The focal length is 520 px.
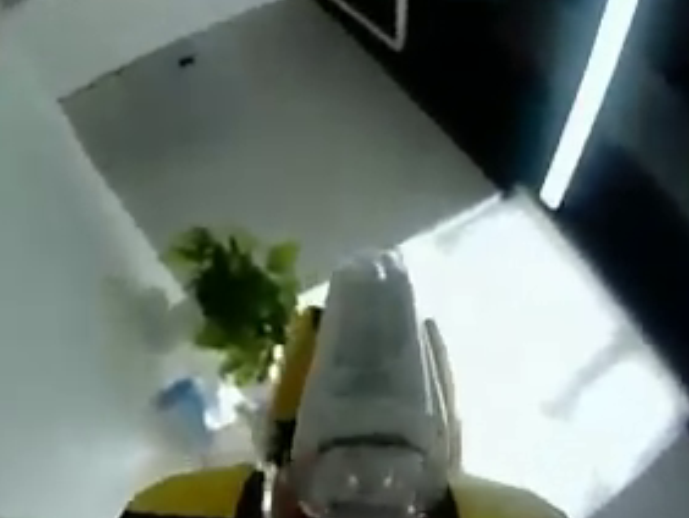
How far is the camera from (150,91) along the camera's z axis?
10.661 feet

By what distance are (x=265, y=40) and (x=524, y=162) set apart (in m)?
2.020

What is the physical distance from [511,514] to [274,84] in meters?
3.472

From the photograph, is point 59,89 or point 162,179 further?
point 162,179

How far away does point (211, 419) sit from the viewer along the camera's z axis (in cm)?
93.7

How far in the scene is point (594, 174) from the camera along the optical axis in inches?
97.81

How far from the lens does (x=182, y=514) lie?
0.086 meters

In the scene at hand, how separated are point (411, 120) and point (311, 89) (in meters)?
0.700

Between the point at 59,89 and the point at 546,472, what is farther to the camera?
the point at 59,89

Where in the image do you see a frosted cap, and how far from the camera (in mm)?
(365, 397), 112 mm

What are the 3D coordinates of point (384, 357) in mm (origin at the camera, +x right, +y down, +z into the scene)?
(10, 24, 126)

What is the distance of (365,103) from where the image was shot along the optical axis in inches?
127.70

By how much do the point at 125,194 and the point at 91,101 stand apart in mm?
911

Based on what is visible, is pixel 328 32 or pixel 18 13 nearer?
pixel 18 13

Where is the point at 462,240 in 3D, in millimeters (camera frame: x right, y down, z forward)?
(655, -98, 2814)

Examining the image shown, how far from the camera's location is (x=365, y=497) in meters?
0.097

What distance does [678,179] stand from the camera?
2026mm

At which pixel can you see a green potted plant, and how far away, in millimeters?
[240, 299], 1152 millimeters

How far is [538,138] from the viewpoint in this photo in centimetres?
280.0
